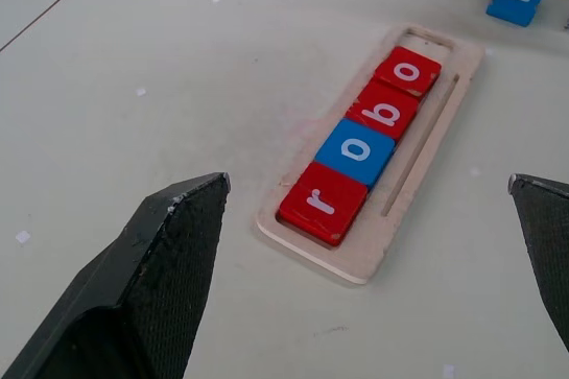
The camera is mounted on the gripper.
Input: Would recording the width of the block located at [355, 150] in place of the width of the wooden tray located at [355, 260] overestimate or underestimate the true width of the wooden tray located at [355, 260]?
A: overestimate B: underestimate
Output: B: underestimate
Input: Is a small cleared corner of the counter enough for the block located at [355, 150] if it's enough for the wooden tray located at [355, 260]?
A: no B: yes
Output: B: yes
